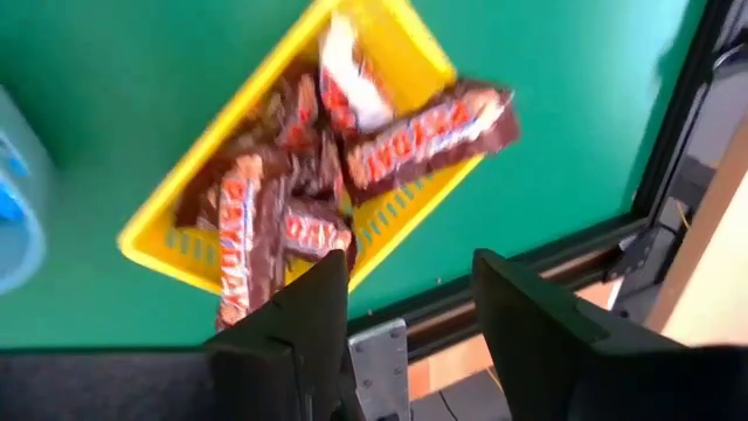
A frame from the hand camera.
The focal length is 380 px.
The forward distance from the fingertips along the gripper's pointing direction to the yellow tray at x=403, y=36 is 3.3 inches.
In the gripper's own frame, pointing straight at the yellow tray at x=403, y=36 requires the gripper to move up.
